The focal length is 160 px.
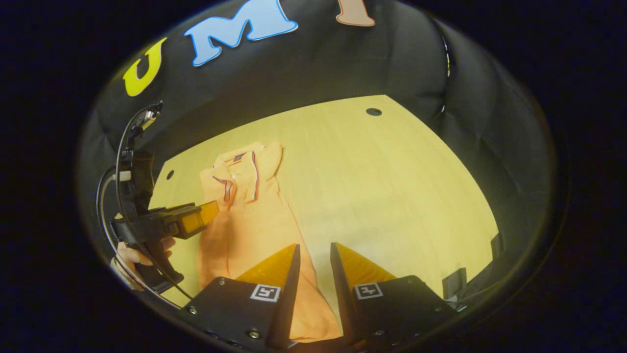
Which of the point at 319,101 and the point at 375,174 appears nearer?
the point at 375,174

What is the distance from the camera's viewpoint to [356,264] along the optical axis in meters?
0.104

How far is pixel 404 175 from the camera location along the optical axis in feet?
1.024

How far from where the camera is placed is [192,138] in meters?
0.537

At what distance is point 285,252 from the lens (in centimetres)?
12.7

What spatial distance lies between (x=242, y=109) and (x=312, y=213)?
520 millimetres

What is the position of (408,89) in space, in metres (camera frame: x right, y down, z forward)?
(0.404, -0.443, 0.475)

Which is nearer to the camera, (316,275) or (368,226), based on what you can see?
(316,275)

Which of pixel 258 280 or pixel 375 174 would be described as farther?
pixel 375 174

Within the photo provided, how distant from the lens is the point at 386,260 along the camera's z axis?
0.214m

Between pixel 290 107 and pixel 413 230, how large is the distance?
2.007 ft

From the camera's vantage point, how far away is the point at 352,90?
0.532m

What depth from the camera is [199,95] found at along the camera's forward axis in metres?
0.378

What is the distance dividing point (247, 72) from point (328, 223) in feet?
1.866

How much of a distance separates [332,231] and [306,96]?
1.788 feet

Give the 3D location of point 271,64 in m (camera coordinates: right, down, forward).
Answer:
(-0.143, -0.437, 0.371)

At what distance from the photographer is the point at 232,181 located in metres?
0.374
